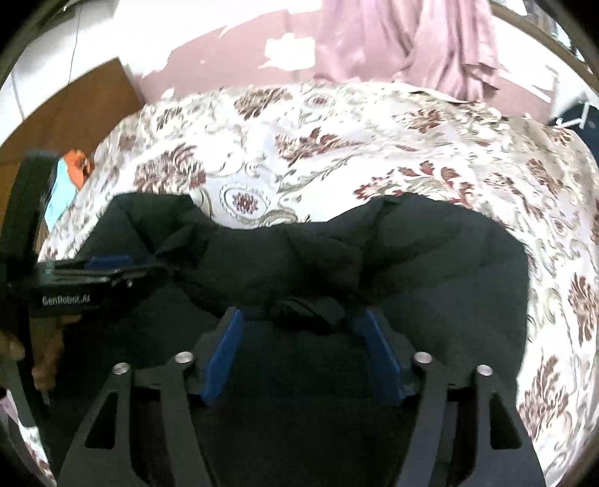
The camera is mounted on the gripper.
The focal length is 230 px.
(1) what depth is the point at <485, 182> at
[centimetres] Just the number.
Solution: 31.4
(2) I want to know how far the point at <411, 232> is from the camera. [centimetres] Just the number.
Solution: 17.0
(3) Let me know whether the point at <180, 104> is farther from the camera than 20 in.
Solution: yes
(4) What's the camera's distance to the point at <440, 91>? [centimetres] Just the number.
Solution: 54.4
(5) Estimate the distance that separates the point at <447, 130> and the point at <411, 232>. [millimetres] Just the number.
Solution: 407
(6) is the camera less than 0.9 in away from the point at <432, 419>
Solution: no
